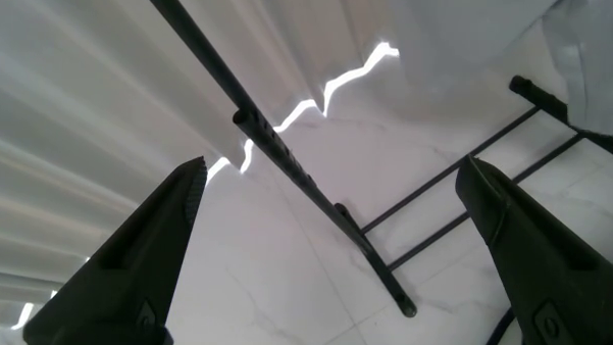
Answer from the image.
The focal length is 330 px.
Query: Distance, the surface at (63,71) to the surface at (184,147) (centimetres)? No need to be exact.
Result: Roughly 44 centimetres.
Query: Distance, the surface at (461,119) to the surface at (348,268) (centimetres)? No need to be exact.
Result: Roughly 63 centimetres.
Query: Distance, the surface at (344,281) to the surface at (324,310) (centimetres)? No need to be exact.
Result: Roughly 11 centimetres.
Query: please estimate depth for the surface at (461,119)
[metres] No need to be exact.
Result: Close to 1.13 metres.
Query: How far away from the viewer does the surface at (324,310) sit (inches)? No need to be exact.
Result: 39 inches, roughly.
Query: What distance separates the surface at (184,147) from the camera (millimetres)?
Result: Estimated at 1233 millimetres.
